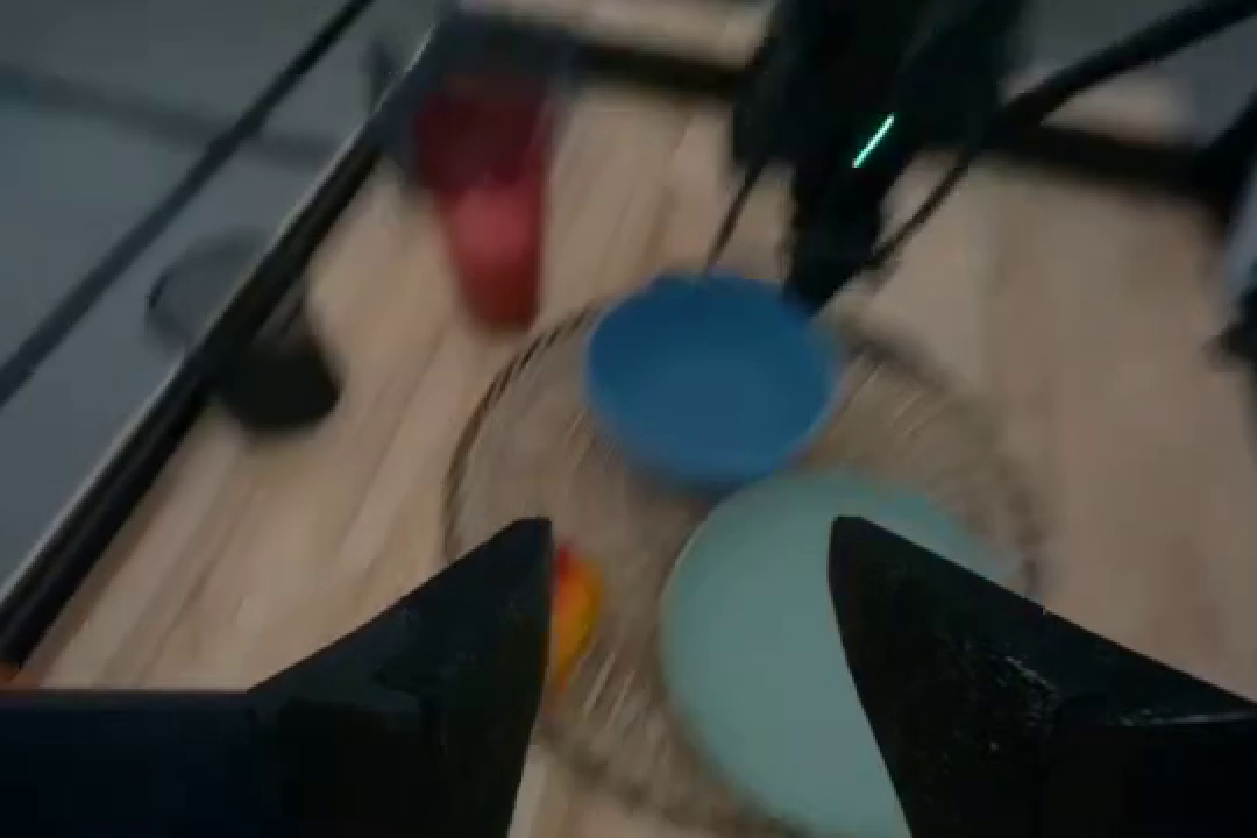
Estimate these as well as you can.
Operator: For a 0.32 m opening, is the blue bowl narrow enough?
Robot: yes
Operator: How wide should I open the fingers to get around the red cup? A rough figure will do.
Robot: 0.07 m
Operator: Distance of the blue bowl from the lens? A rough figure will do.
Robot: 0.52 m
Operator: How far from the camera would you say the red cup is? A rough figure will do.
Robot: 0.47 m
